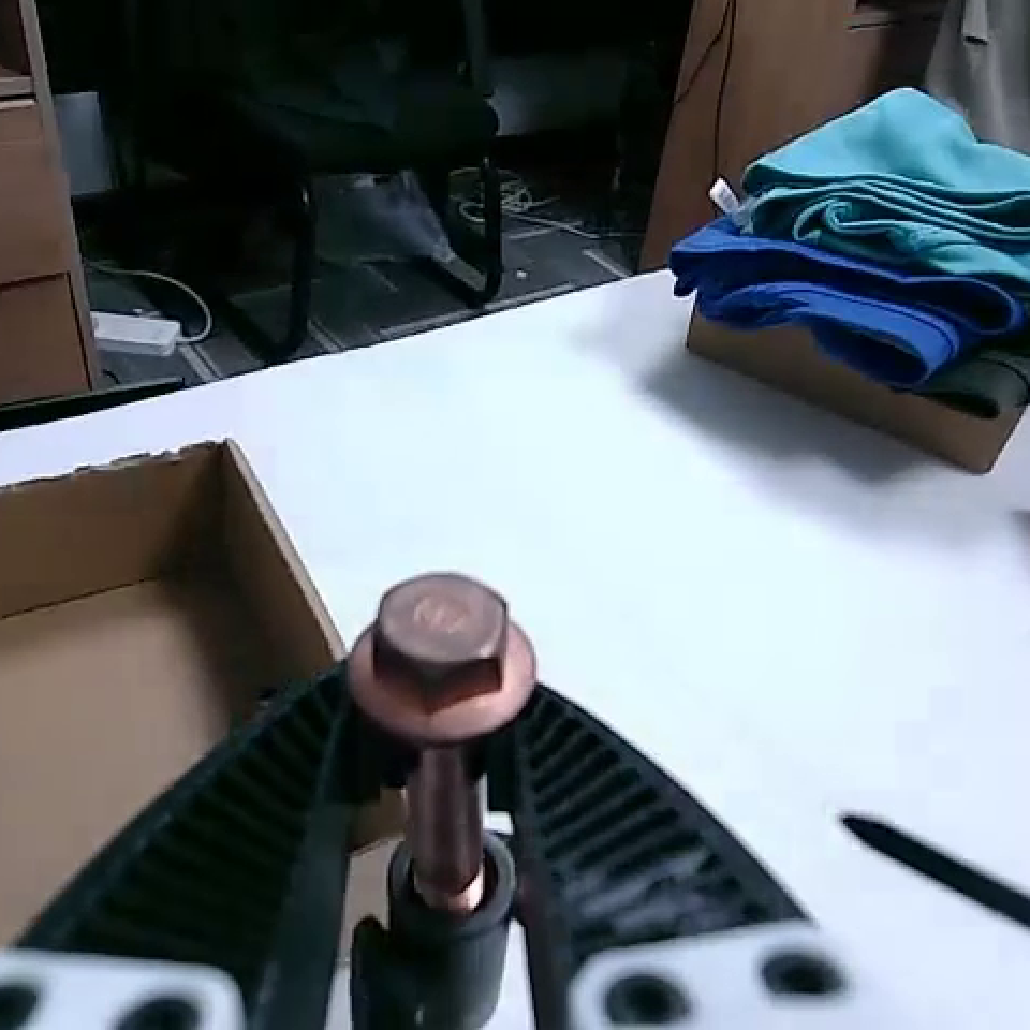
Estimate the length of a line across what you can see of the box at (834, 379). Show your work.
True span ≈ 13.7 cm
Opposite edges: (691, 324), (1006, 446)
Span in pixels = √((1006 - 691)² + (446 - 324)²) = 338 px
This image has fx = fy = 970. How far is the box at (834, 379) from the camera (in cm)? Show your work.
Depth = focal length × true span / span in pixels = 970 × 13.7 / 338 = 39.3 cm
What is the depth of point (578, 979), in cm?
7.5
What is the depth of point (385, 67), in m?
1.338
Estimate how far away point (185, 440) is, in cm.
35.9
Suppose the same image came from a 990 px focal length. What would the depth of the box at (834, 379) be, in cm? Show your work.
Depth = focal length × true span / span in pixels = 990 × 13.7 / 338 = 40.1 cm
